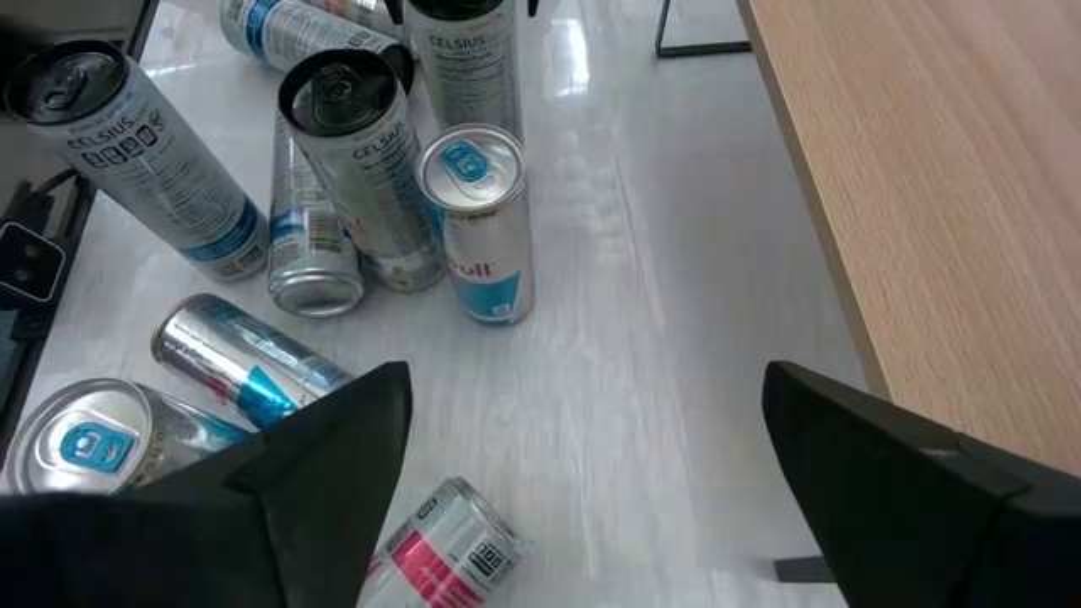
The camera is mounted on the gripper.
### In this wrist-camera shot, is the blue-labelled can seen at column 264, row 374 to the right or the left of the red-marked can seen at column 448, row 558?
left

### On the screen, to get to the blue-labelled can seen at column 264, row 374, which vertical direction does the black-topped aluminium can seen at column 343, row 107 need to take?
down

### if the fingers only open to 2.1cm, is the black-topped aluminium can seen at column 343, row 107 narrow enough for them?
no

